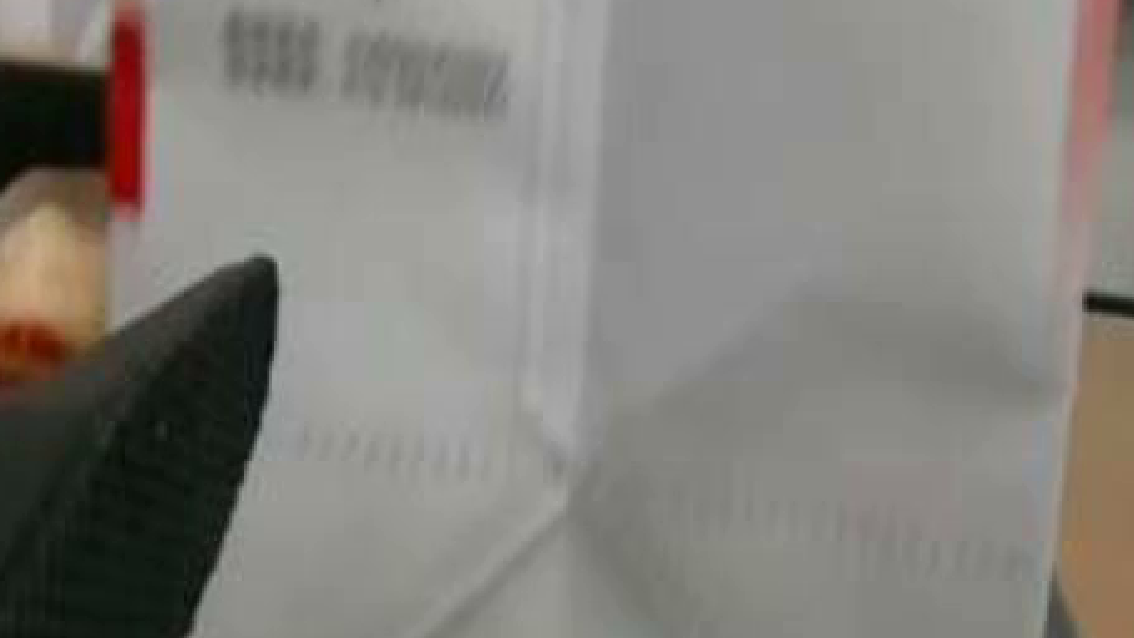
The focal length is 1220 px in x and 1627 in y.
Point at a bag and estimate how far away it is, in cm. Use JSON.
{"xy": [589, 220], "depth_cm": 23.9}
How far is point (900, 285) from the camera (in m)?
0.23
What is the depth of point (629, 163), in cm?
23.6
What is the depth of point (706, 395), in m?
0.24
